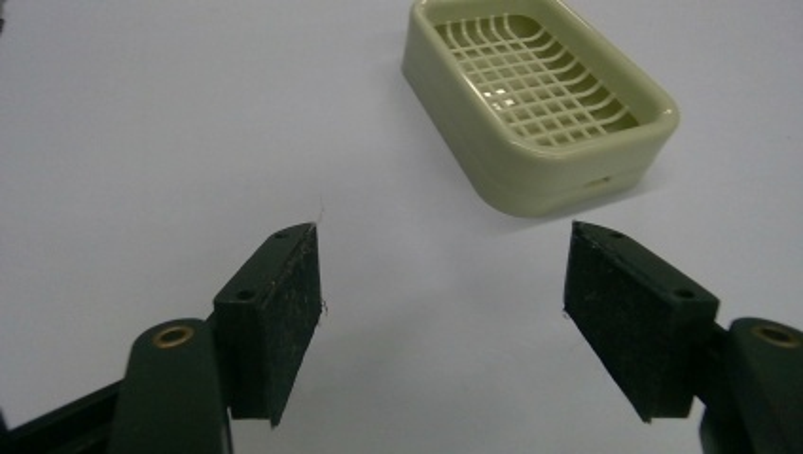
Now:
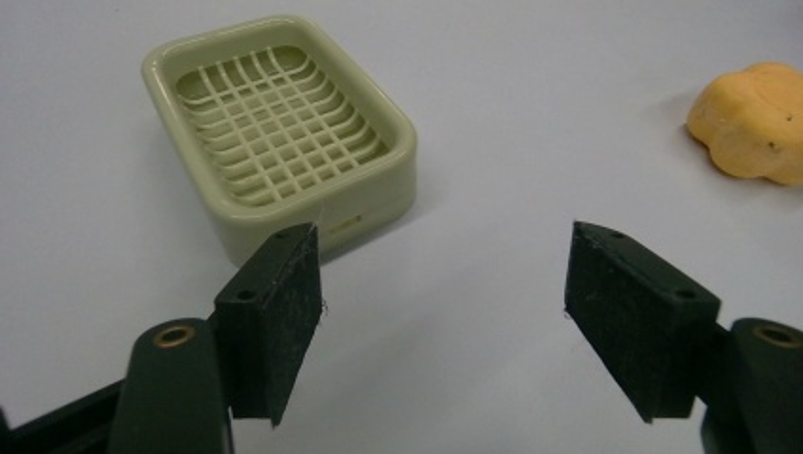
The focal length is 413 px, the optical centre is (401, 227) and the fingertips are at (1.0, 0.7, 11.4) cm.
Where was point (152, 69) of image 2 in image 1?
[419, 14]
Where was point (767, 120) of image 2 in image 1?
out of view
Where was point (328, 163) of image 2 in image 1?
[576, 125]
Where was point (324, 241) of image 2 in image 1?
[573, 195]
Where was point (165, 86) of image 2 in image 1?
[434, 31]
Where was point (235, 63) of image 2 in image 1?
[476, 23]
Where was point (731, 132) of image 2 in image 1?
out of view
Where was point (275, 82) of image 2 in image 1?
[512, 46]
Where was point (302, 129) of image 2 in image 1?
[545, 91]
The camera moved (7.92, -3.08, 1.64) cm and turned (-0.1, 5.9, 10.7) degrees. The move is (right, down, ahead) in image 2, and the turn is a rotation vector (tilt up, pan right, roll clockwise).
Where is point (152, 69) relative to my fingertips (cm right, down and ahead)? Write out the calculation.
Match in image 1: (419, 14)
Lens distortion: small
With the camera's turn undone = (419, 14) rotated by (0.1, -5.9, -10.7) degrees = (336, 16)
Shift in x = 336 - 152 = 184 px
Pixels from centre = 336 - 401 = -65 px
Depth = (focal length * move right - pixels from centre * move ahead) / shift = (413 * 7.92 - (-65) * 1.64) / 184 = (3270.96 - (-106.6)) / 184 = 3377.56 / 184 = 18.4 cm
Right of the camera: about -11.2 cm
Down from the camera: about -7.2 cm
Offset = (right, down, depth) - fingertips = (-11.2, -7.2, 18.4) - (1.0, 0.7, 11.4) = (-12.2, -7.9, 7.0) cm
Between the fingers? no
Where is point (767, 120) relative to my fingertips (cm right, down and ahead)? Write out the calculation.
Match in image 1: out of view, so can't triangulate
Depth: about 18.1 cm
Right of the camera: about 16.2 cm
Down from the camera: about -4.8 cm
Offset = (right, down, depth) - fingertips = (16.2, -4.8, 18.1) - (1.0, 0.7, 11.4) = (15.2, -5.5, 6.7) cm
Between the fingers? no
